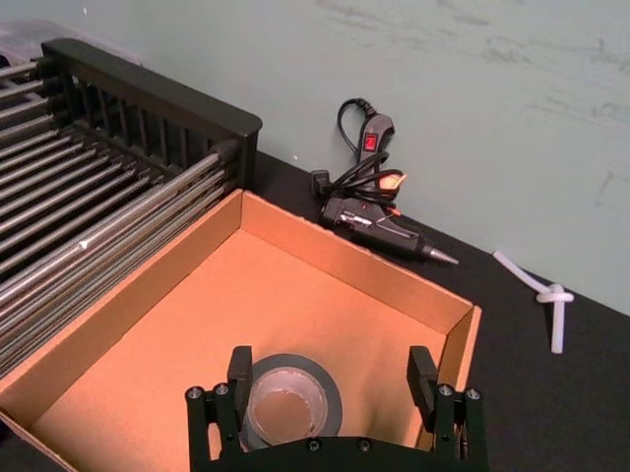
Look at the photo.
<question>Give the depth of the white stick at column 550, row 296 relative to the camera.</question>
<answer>Approx. 318 mm</answer>
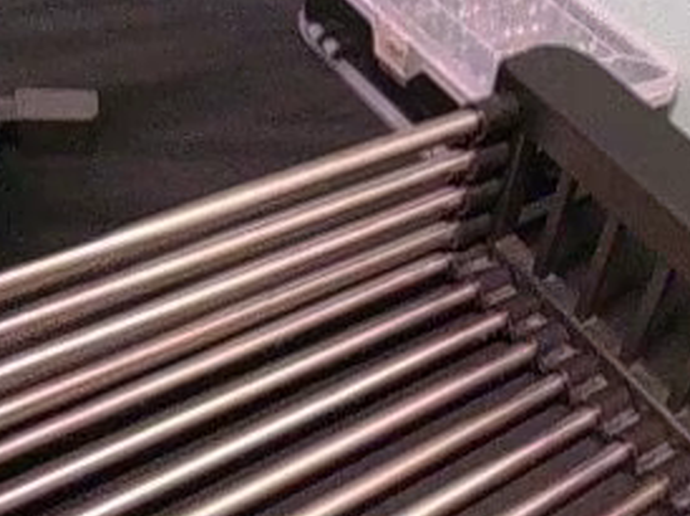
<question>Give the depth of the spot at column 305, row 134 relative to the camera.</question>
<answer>Approx. 430 mm</answer>
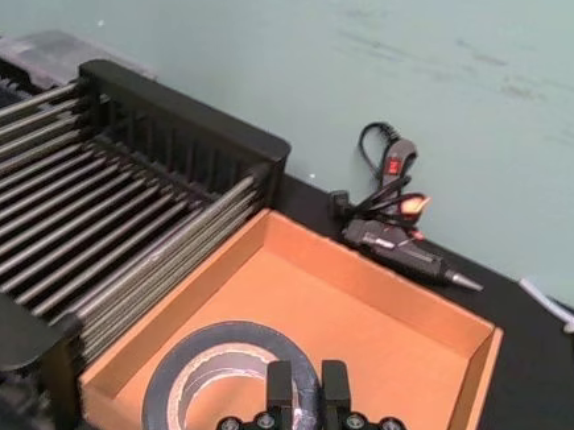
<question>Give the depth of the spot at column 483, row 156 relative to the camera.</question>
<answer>Approx. 431 mm</answer>
